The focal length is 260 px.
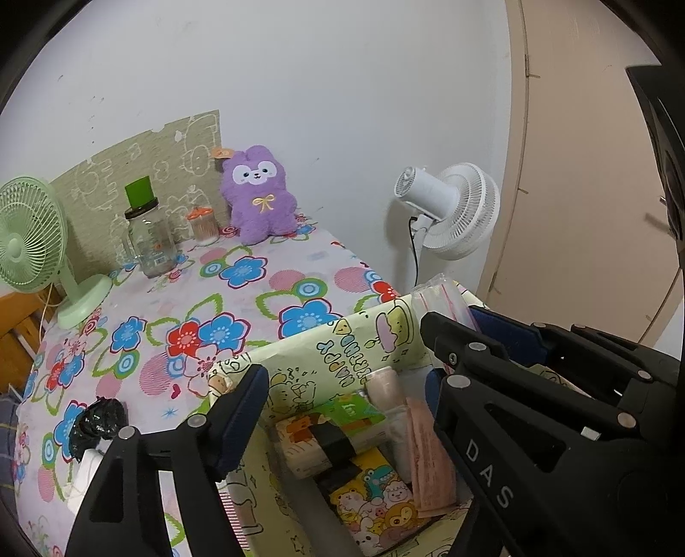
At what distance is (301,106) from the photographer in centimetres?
48.7

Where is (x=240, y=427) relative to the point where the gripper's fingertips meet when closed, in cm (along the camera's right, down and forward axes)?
(-3.6, 0.9, -5.2)

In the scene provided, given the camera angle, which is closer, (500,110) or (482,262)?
(500,110)

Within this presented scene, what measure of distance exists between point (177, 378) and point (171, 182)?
17.49 inches

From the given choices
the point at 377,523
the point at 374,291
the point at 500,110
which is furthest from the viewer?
the point at 500,110

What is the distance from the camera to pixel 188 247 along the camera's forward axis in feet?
1.63

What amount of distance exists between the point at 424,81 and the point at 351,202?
45.5cm

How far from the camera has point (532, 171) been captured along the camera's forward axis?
0.74m

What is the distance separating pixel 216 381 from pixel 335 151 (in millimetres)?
627

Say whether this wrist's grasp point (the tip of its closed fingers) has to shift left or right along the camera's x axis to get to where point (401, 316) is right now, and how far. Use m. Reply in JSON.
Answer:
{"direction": "right", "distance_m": 0.041}

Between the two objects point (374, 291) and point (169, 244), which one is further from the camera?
point (169, 244)

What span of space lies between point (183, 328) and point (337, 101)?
1.954ft

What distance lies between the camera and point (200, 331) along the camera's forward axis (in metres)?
0.30

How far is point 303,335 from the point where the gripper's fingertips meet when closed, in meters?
0.04

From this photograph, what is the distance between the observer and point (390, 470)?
14.9cm

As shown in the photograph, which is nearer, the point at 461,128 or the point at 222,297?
the point at 222,297

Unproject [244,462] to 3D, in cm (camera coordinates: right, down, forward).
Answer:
(-5.0, 8.1, 10.6)

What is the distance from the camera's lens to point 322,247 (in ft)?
1.50

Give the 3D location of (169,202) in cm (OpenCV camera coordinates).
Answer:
(-39.3, -21.7, 46.6)

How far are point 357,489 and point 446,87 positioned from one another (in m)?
0.96

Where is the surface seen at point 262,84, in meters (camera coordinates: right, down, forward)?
(-0.183, -0.471, 0.414)

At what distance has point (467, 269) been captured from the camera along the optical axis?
115.9cm

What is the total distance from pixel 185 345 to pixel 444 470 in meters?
0.31

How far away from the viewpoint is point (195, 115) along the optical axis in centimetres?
38.8

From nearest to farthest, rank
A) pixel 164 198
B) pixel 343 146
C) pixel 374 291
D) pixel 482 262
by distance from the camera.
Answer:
pixel 374 291, pixel 164 198, pixel 343 146, pixel 482 262

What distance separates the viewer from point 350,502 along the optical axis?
0.13 m

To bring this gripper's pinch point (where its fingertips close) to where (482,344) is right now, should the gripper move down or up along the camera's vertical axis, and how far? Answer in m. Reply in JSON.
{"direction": "up", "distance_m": 0.018}
